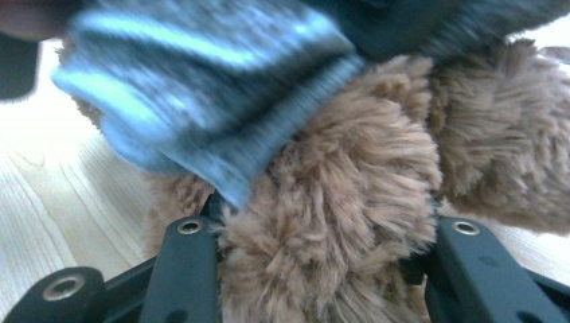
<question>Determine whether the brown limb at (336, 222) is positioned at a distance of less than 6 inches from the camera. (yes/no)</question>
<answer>yes</answer>
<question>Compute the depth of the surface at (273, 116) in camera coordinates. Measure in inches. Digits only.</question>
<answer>3.2</answer>
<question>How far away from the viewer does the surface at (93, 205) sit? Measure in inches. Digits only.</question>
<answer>7.4</answer>
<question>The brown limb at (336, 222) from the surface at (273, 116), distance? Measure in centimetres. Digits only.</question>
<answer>3.4</answer>
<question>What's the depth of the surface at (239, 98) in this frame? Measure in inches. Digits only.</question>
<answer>3.3</answer>
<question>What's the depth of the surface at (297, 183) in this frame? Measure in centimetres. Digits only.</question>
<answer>7.1</answer>
